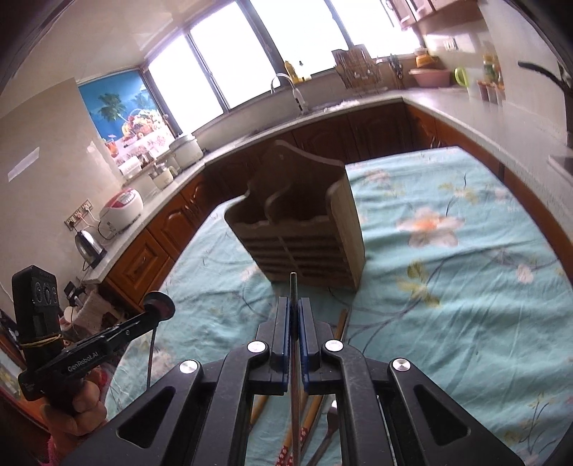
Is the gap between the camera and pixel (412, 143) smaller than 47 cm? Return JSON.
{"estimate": false}

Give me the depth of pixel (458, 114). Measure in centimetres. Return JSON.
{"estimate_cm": 44.5}

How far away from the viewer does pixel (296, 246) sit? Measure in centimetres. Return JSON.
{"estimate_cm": 24.6}

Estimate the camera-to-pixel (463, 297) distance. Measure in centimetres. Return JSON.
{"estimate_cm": 18.5}

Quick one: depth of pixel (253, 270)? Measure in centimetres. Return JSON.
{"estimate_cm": 36.7}

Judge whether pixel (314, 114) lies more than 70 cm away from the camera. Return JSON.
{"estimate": true}

